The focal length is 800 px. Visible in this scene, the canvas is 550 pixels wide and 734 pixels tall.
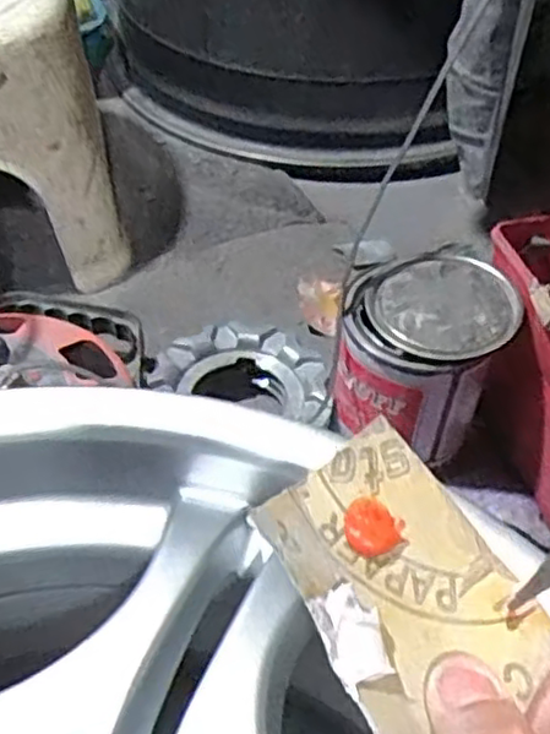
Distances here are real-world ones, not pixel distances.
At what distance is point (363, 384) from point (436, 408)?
5.1 cm

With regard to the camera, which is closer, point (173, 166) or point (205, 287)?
point (205, 287)

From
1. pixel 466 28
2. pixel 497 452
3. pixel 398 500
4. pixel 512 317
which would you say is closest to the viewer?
pixel 398 500

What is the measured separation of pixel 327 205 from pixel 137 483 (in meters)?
0.548

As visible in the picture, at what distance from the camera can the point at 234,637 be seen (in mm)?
272

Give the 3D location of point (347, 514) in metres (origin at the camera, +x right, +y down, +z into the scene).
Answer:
(0.020, 0.040, 0.217)

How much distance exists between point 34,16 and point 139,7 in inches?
11.28

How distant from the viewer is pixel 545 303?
50.3cm

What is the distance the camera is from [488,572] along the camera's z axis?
0.695 feet

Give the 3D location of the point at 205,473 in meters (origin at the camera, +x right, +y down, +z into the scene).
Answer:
(-0.029, 0.045, 0.330)

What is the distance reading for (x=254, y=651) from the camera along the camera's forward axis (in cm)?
27.0

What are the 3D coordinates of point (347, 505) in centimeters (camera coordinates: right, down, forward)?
(2.0, 3.8, 22.0)

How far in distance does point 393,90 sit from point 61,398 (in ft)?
1.911

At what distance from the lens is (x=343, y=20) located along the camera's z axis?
2.496 feet

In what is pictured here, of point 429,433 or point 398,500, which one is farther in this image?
point 429,433

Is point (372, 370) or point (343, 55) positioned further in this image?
point (343, 55)

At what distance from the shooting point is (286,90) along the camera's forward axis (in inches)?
32.06

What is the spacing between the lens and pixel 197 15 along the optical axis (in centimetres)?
80.1

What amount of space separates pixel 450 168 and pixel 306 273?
0.780 feet

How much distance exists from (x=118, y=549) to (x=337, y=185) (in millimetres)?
594

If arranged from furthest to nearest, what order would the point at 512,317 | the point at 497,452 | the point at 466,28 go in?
the point at 466,28 > the point at 497,452 > the point at 512,317

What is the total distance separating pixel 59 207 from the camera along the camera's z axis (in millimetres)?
651

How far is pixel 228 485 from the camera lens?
0.330 meters
